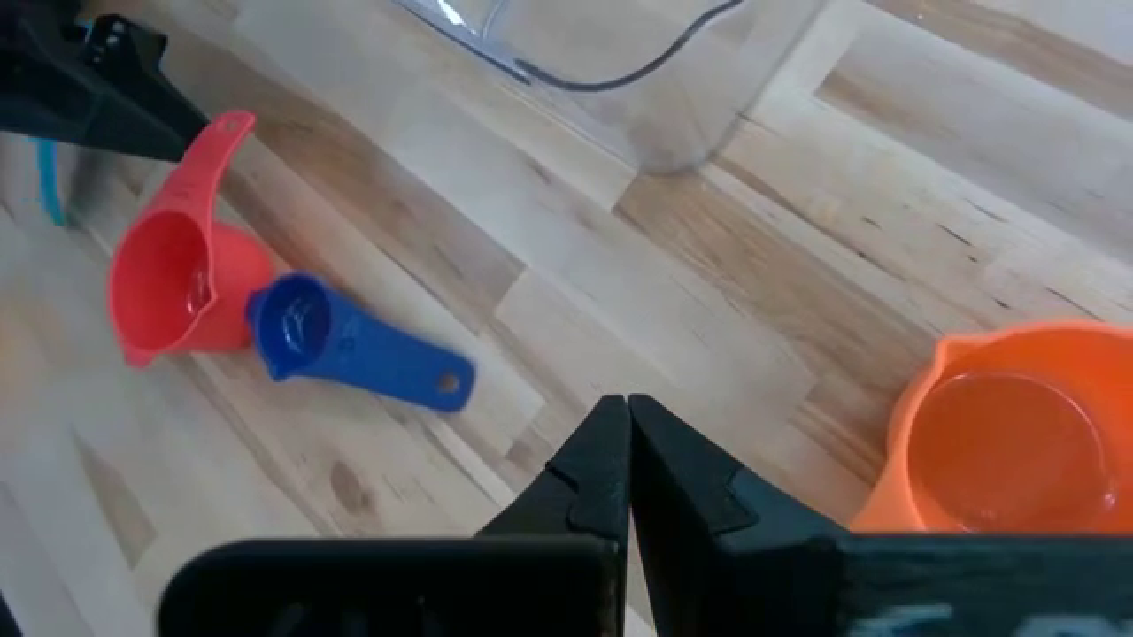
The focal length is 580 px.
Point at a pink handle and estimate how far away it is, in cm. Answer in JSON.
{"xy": [186, 195], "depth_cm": 29.9}
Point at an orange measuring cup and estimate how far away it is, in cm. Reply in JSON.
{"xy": [1009, 462], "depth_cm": 20.6}
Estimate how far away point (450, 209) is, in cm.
30.2
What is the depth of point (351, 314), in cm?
28.8
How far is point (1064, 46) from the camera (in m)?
0.215
